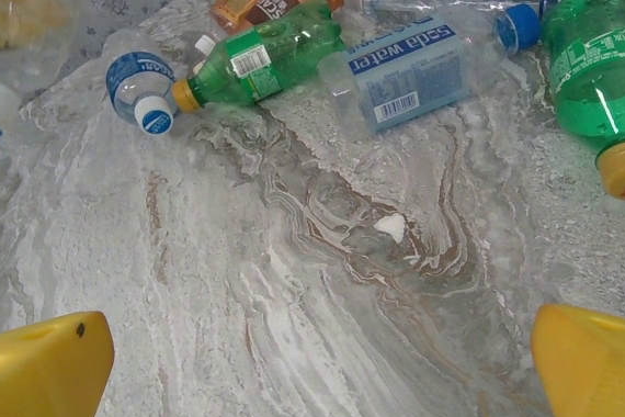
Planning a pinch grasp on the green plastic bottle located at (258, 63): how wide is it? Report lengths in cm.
5.7 cm

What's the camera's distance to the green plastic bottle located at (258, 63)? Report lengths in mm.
364 mm

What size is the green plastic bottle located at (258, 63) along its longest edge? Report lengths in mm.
157 mm

